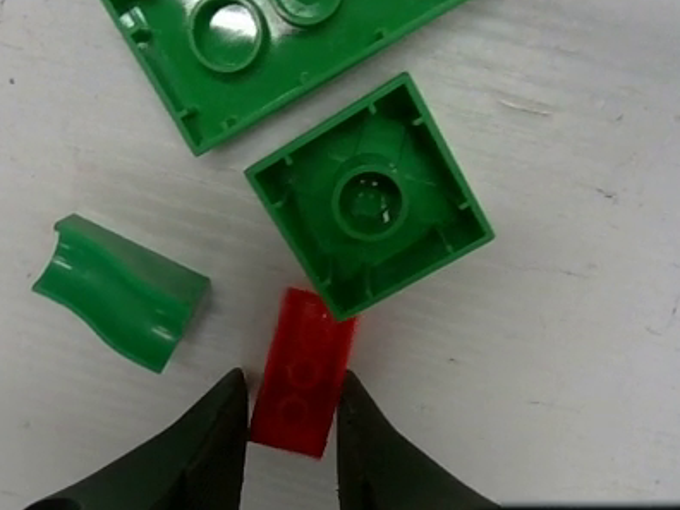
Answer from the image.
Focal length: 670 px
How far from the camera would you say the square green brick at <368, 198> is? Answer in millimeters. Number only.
120
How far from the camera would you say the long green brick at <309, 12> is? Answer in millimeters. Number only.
121
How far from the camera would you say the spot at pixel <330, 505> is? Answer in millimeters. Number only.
156
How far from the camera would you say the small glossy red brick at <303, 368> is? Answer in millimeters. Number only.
135
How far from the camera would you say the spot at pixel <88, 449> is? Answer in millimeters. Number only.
153
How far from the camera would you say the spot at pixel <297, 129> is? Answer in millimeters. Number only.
134
